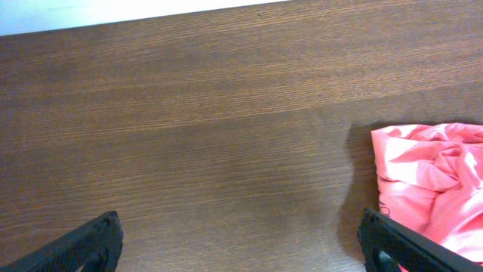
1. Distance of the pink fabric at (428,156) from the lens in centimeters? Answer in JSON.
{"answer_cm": 29}
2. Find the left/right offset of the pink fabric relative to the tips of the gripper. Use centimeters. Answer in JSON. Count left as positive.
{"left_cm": -22}
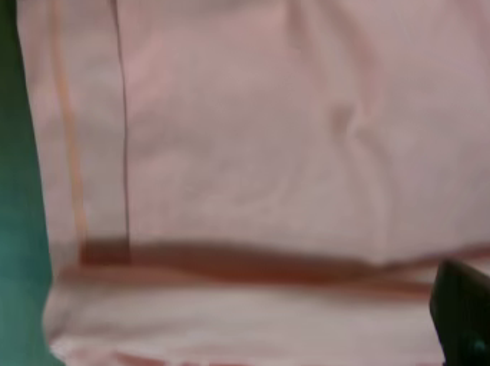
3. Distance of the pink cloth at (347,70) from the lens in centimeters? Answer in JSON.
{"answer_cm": 21}
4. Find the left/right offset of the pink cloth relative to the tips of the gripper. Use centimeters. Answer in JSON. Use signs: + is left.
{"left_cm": -6}
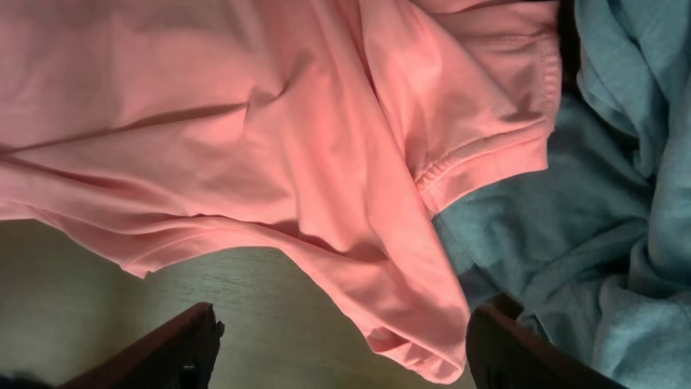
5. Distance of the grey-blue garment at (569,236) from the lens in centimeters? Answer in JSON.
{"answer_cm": 18}
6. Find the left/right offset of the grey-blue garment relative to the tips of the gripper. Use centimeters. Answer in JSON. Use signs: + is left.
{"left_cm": -11}
